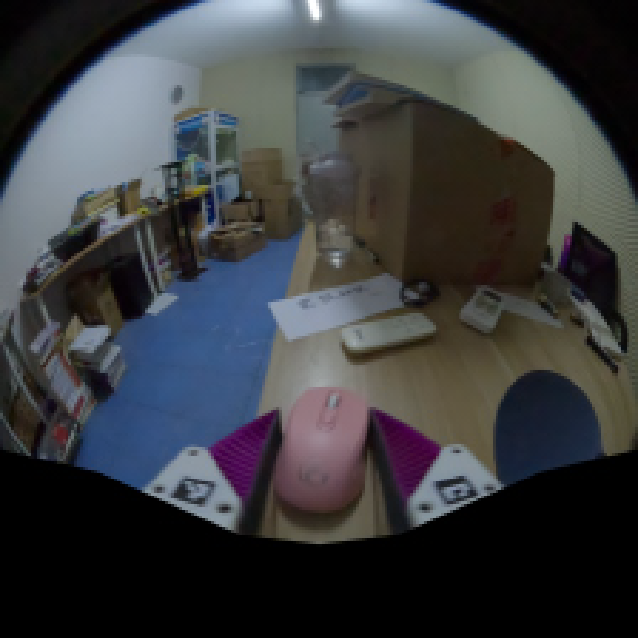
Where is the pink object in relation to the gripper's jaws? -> It is between the two jaws of the gripper.
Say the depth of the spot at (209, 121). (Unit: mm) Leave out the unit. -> 2062
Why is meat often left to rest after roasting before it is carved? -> Resting helps the meat hold on to its juices when it is cut.
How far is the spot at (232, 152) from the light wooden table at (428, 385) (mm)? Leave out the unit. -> 3802
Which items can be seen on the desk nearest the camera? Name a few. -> Mouse, remote-like device, clear jug, cardboard box, paper
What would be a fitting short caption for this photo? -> Gripper at a cluttered desk in a storage room
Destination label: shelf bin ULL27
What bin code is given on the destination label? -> ULL27
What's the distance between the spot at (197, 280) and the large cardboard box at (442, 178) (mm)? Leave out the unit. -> 2242
